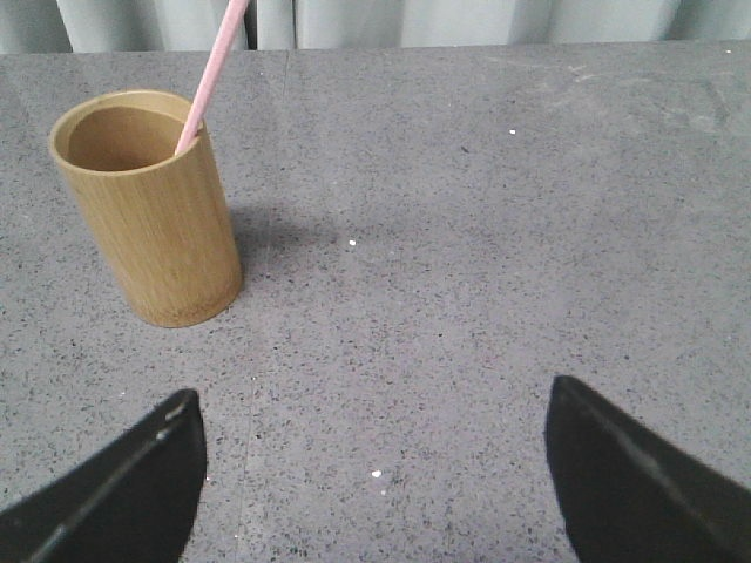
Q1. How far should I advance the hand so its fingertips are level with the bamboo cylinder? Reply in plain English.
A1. Approximately 19.6 cm.

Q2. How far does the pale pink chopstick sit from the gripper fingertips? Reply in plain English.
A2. 23.2 cm, roughly.

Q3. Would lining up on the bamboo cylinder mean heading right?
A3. no

